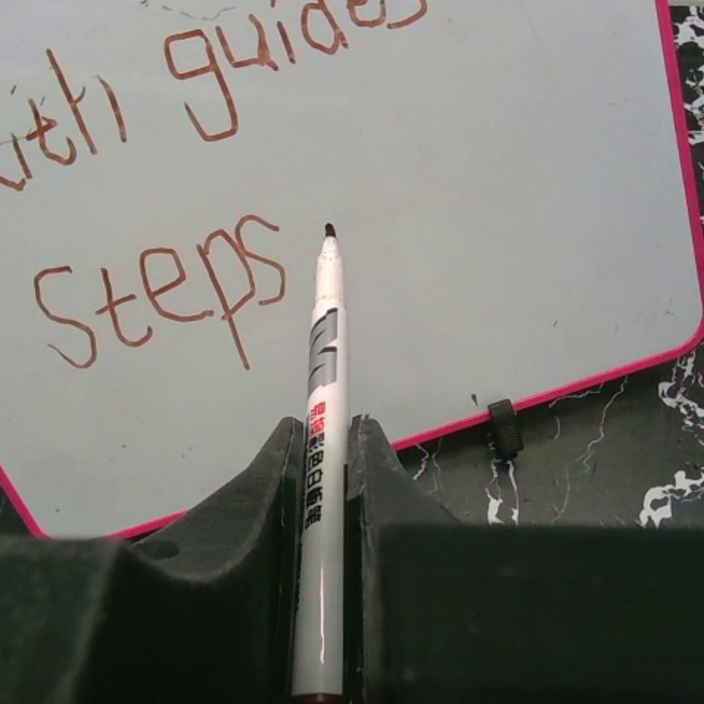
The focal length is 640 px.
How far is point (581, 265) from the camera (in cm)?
34.3
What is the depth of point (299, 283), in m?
0.337
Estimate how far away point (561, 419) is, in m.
0.393
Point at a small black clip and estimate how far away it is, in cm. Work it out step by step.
Pixel: (507, 438)
Opposite edges: (497, 401), (511, 459)
Apparent size = sqrt((511 - 497)^2 + (459 - 401)^2) = 60 px
Real size: about 3.5 cm
Depth = focal length * real size / apparent size = 640 * 3.5 / 60 = 37.3 cm
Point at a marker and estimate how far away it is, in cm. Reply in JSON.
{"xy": [321, 550], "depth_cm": 11.0}
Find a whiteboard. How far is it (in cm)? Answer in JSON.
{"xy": [87, 233], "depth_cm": 32.2}
